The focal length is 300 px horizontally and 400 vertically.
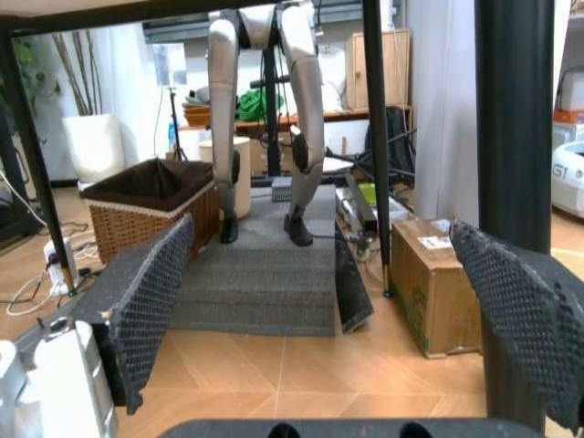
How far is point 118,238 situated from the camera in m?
0.990

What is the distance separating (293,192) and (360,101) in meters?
1.313

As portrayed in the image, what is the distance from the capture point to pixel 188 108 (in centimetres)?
224.7

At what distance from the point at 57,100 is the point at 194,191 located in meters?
2.466

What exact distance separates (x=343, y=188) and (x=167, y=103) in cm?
168.5

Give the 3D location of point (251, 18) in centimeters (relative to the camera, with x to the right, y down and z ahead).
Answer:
(-12.5, -48.8, 96.0)

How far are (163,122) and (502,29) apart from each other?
9.022 feet

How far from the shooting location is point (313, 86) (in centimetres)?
93.2

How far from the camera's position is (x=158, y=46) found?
6.481ft

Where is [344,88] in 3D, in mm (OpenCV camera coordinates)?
(438, -775, 2360)

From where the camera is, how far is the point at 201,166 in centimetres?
130.1

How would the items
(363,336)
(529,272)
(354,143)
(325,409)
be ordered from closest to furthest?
(529,272), (325,409), (363,336), (354,143)

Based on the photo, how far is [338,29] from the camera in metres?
2.266

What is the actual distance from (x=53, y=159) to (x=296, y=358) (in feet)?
10.017

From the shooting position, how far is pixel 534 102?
0.217m

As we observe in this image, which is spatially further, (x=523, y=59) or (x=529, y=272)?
(x=523, y=59)

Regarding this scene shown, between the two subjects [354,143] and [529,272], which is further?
[354,143]

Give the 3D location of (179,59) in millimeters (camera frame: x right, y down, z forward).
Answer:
(-755, -810, 2006)

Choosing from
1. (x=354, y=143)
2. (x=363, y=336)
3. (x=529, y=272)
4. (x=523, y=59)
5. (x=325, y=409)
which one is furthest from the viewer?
(x=354, y=143)

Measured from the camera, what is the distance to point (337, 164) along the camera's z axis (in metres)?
1.949

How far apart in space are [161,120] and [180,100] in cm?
23.9

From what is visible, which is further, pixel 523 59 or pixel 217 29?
pixel 217 29

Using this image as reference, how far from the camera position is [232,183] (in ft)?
3.382
